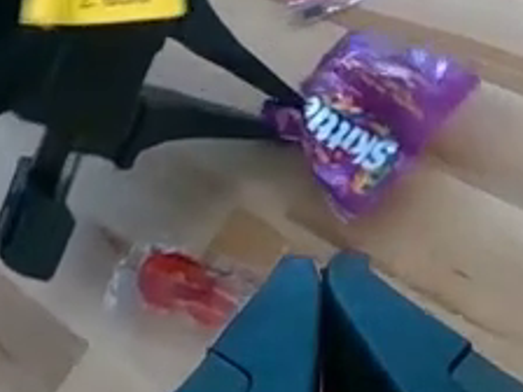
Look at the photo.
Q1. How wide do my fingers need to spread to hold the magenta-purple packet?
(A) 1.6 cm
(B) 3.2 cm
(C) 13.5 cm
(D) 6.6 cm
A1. D

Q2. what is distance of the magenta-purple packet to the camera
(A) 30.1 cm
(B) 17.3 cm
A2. A

